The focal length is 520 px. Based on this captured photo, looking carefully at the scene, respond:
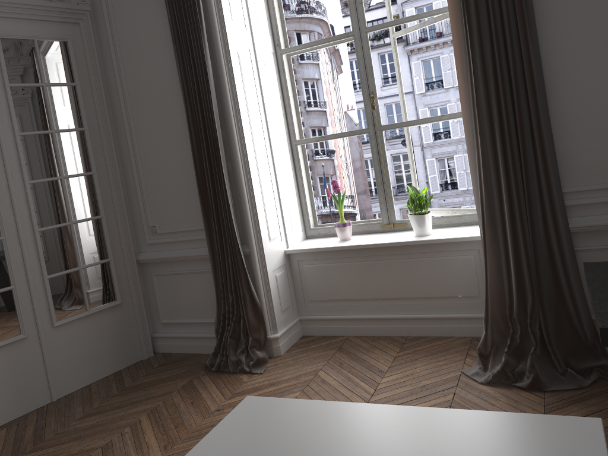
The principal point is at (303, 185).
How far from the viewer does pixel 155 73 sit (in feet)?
12.9

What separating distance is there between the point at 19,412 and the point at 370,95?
127 inches

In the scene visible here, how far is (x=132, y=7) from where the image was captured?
3934 mm

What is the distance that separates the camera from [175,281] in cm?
409

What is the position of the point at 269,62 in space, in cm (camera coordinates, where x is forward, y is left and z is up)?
(411, 27, 96)

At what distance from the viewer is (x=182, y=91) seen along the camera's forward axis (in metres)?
3.70

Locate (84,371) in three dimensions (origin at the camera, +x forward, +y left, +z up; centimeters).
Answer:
(377, 158, -134)

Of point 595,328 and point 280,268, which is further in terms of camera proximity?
point 280,268

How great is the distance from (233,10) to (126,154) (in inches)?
55.4

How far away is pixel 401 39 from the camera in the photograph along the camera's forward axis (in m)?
6.62

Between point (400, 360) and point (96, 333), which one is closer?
point (400, 360)

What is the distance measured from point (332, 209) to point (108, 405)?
4.22 meters

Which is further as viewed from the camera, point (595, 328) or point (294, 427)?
point (595, 328)

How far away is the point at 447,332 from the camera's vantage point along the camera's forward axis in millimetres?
3594

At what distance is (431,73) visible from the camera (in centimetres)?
655

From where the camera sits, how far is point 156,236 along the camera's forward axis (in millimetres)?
4126

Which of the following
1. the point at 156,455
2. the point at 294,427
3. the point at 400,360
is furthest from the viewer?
the point at 400,360

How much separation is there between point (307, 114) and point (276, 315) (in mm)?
3778

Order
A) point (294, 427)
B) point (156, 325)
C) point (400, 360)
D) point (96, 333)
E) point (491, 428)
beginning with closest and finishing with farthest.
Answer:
point (491, 428) < point (294, 427) < point (400, 360) < point (96, 333) < point (156, 325)

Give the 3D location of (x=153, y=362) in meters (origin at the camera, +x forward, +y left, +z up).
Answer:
(4.02, 1.15, -1.36)

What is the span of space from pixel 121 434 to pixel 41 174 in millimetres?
1817

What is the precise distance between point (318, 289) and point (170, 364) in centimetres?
124

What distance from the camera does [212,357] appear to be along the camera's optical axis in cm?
372
